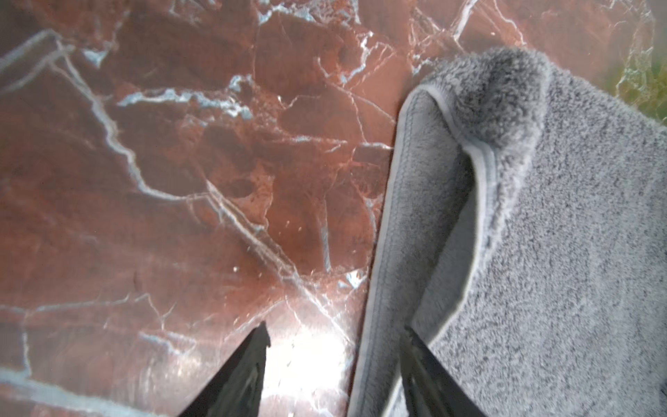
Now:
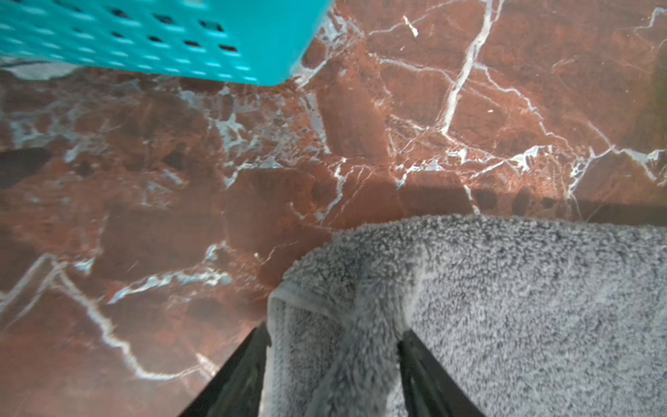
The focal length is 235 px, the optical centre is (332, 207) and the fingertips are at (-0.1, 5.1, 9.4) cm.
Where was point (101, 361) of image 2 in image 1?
[100, 165]
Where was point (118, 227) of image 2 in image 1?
[140, 27]
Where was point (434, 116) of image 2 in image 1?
[450, 22]
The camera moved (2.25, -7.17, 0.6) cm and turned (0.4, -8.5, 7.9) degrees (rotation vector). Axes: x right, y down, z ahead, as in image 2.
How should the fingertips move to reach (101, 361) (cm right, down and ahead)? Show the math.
In image 1: (100, 165)
Lens distortion: small
Without the rotation = (100, 165) rotated by (-0.4, 8.5, -7.9) degrees = (158, 198)
Shift in y = 198 − 361 = -163 px
Pixels from centre = 198 − 207 = -9 px
Depth = (focal length × move down − pixels from centre × move ahead) ÷ shift = (235 × (-7.17) − (-9) × 0.6) ÷ (-163) = (-1684.95 − (-5.4)) ÷ (-163) = -1679.55 ÷ (-163) = 10.3 cm
Right of the camera ≈ -10.2 cm
Down from the camera ≈ 6.4 cm
Offset = (right, down, depth) − fingertips = (-10.2, 6.4, 10.3) − (-0.1, 5.1, 9.4) = (-10.1, 1.3, 0.9) cm
Would the fingertips close on that exact spot? no
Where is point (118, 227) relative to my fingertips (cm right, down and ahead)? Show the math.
In image 1: (140, 27)
Lens distortion: small
Without the rotation = (140, 27) rotated by (-0.4, 8.5, -7.9) degrees = (173, 71)
Shift in y = 71 − 227 = -156 px
Pixels from centre = 71 − 207 = -136 px
Depth = (focal length × move down − pixels from centre × move ahead) ÷ shift = (235 × (-7.17) − (-136) × 0.6) ÷ (-156) = (-1684.95 − (-81.6)) ÷ (-156) = -1603.35 ÷ (-156) = 10.3 cm
Right of the camera = (x − centre x) × depth ÷ focal length = (118 − 332) × 10.3 ÷ 235 = -9.4 cm
Down from the camera = (y − centre y) × depth ÷ focal length = (227 − 207) × 10.3 ÷ 235 = 0.9 cm
Offset = (right, down, depth) − fingertips = (-9.4, 0.9, 10.3) − (-0.1, 5.1, 9.4) = (-9.3, -4.2, 0.9) cm
Would the fingertips close on that exact spot? no
